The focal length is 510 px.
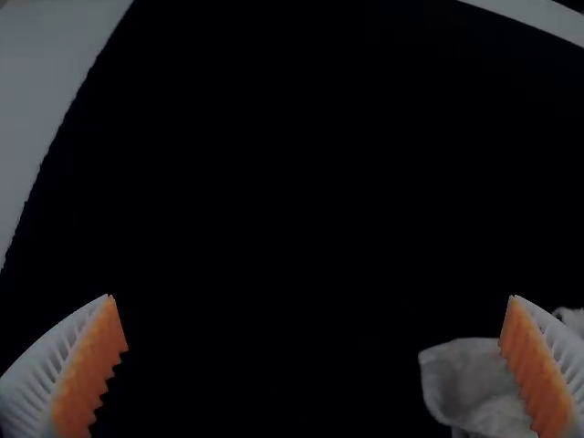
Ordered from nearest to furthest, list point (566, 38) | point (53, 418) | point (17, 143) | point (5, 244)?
point (53, 418) → point (5, 244) → point (17, 143) → point (566, 38)

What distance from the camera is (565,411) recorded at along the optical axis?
0.290ft

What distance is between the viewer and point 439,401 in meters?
0.255

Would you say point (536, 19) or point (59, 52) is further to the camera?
point (536, 19)

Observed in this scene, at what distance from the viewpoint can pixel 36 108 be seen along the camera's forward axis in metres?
0.344

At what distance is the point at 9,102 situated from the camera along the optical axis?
34.2cm

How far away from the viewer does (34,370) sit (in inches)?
3.18

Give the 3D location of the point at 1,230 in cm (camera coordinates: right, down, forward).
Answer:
(-20.8, 0.2, 26.7)

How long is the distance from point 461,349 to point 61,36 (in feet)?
1.500

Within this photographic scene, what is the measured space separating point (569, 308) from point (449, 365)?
132 mm

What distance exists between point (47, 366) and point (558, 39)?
84.3 centimetres

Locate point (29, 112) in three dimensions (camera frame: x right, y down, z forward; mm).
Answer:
(-239, -95, 339)

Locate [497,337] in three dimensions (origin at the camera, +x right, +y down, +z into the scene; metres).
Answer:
(0.116, 0.071, 0.301)

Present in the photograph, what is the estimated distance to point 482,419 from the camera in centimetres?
25.1

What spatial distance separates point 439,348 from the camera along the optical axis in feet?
0.913

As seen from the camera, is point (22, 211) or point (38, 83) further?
point (38, 83)

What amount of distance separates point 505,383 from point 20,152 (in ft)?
1.215

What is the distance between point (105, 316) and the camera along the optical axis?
102 mm

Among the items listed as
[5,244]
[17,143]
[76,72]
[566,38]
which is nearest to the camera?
[5,244]

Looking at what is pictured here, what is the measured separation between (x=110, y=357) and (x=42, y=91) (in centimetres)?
35.0

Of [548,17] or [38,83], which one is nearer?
[38,83]

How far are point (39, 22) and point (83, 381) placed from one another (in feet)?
1.642

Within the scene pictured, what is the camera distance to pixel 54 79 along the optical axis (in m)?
0.369
